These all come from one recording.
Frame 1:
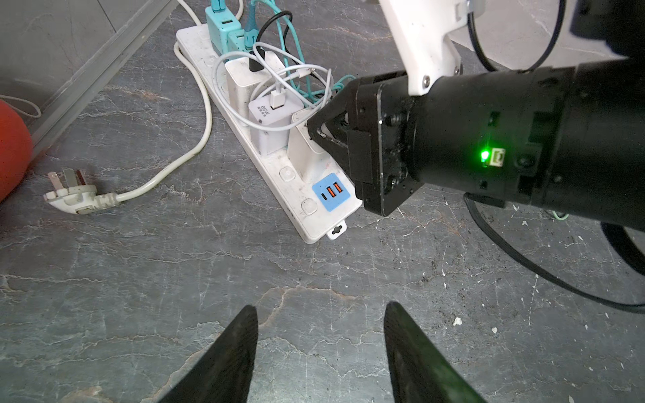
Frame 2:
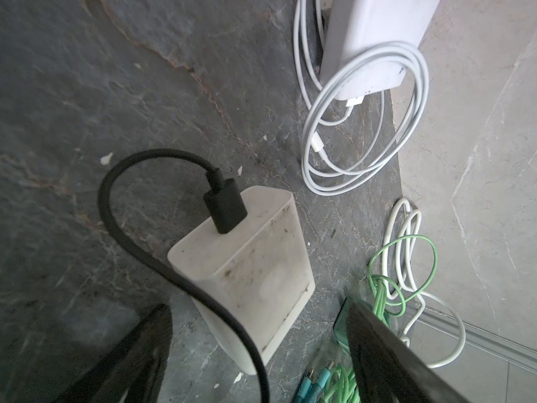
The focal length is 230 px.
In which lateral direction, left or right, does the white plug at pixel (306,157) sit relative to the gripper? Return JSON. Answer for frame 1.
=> {"result": "left"}
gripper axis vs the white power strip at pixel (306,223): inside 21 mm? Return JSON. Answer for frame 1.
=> {"result": false}
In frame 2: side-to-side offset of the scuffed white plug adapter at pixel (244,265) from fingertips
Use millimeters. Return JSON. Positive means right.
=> {"right_mm": -5}
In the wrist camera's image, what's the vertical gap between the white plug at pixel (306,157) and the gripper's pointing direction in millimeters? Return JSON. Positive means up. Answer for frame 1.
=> {"up_mm": 18}
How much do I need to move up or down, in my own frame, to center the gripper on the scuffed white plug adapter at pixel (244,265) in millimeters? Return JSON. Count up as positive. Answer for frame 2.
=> {"up_mm": 26}
